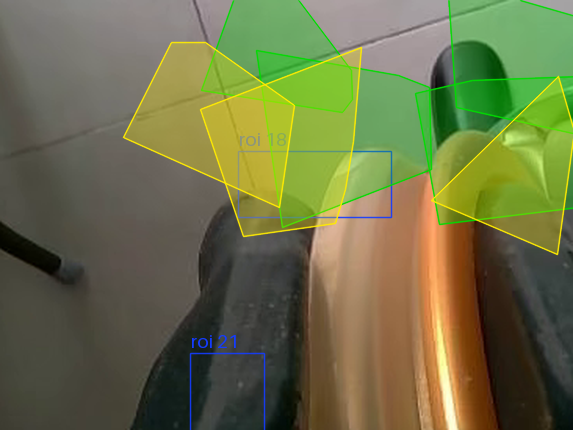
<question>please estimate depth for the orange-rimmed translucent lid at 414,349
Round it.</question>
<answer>It's about 8 cm away.</answer>
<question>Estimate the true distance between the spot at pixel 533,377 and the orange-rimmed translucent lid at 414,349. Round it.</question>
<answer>Close to 2 cm.</answer>
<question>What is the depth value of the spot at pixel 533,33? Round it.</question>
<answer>The camera is 57 cm from the spot at pixel 533,33.</answer>
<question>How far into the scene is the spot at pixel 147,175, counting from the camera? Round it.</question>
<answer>The spot at pixel 147,175 sits about 68 cm away.</answer>
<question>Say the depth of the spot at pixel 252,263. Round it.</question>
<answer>Depth: 8 cm.</answer>
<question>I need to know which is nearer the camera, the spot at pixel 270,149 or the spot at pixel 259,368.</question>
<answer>The spot at pixel 259,368 is closer to the camera.</answer>
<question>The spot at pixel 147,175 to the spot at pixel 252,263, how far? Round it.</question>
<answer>About 61 cm apart.</answer>
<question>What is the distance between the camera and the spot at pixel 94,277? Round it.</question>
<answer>Estimated at 71 cm.</answer>
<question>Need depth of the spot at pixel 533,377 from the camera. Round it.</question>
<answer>The spot at pixel 533,377 sits about 6 cm away.</answer>
